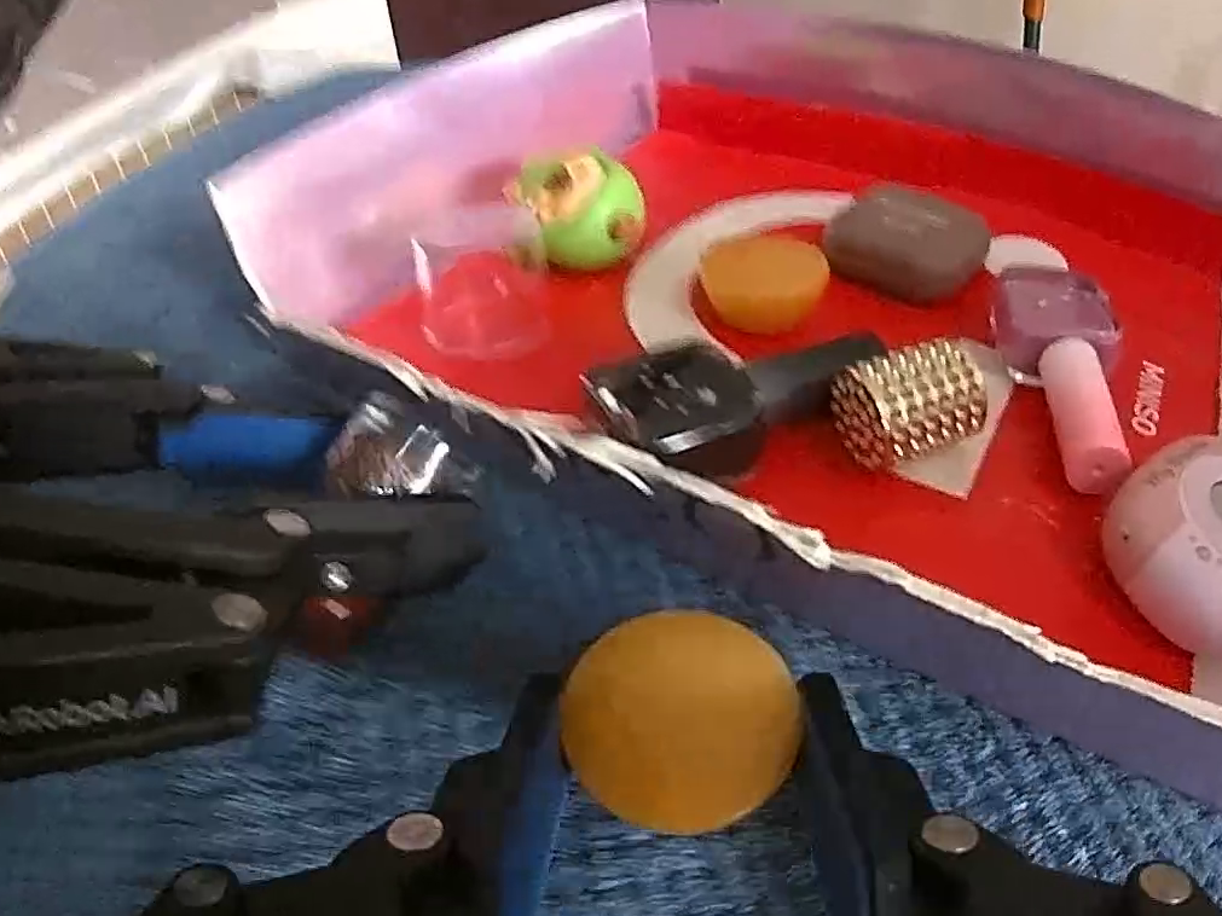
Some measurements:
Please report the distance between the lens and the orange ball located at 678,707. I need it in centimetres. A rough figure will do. 11 centimetres
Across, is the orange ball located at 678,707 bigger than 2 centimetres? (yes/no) yes
